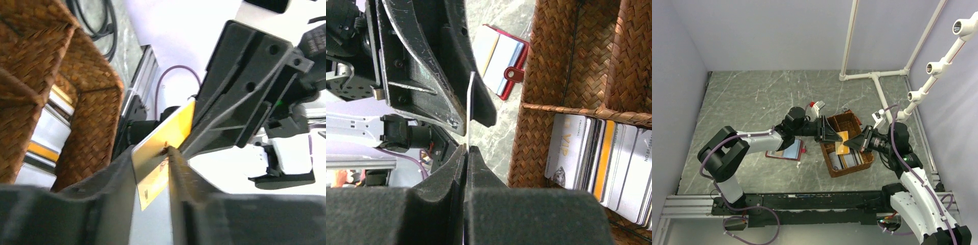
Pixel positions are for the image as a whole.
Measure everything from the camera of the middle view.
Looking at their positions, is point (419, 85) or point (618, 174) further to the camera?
point (618, 174)

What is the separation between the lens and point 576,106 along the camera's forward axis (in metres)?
0.285

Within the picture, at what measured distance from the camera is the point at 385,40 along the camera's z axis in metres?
0.162

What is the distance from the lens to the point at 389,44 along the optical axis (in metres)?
0.165

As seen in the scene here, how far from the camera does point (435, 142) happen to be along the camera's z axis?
586 millimetres

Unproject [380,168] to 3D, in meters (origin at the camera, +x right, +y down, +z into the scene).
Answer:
(-0.430, 0.181, 0.851)

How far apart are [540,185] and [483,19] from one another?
0.358 metres

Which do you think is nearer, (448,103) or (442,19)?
(448,103)

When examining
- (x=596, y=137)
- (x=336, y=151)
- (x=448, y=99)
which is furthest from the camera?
(x=336, y=151)

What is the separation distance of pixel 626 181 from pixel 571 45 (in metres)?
0.176

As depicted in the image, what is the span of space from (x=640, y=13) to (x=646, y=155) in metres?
0.124

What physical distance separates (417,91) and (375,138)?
373 mm

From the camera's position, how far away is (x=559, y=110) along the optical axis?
0.216 m

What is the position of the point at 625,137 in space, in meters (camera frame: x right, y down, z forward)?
(0.133, 0.015, 0.221)

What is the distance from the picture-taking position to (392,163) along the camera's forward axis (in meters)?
0.878

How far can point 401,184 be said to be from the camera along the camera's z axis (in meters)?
0.798

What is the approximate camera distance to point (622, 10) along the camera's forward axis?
179 millimetres
